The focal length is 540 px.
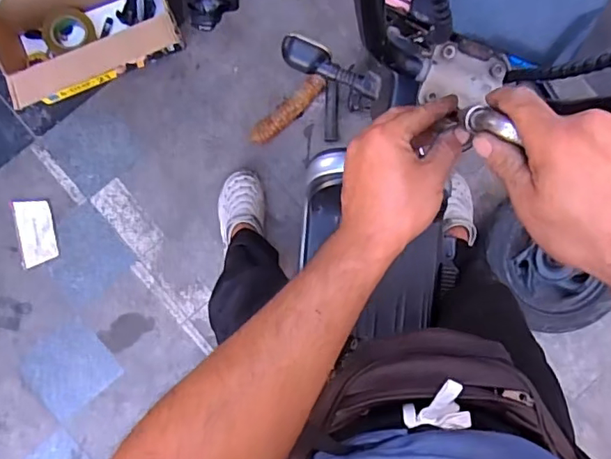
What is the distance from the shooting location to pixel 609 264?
0.987ft

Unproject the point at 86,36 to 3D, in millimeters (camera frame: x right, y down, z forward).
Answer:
(-574, -506, 1423)

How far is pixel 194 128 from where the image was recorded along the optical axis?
142.4 centimetres

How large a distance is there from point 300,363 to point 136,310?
111.5 centimetres

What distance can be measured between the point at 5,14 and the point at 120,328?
814 millimetres

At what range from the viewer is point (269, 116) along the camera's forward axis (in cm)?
139.5

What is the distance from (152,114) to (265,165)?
1.075 ft

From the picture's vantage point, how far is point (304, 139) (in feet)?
4.69

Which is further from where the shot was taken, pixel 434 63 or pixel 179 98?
pixel 179 98

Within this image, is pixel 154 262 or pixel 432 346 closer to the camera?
pixel 432 346

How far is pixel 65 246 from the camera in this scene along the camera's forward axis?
4.613ft

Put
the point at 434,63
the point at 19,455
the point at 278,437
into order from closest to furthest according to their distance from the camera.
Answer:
the point at 278,437, the point at 434,63, the point at 19,455

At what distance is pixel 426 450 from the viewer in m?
0.39

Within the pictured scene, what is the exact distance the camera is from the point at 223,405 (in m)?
0.34

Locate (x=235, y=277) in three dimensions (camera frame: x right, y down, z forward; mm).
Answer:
(-131, 90, 1007)

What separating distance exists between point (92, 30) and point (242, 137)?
475mm

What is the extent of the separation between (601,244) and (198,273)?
1.20 meters

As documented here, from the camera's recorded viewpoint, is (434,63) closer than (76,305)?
Yes

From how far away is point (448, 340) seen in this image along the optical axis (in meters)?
0.52

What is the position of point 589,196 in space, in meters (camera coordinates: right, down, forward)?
(0.160, -0.019, 0.302)

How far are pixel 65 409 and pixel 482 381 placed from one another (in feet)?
3.94

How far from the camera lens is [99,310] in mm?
1387

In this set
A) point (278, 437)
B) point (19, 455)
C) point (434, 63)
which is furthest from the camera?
point (19, 455)
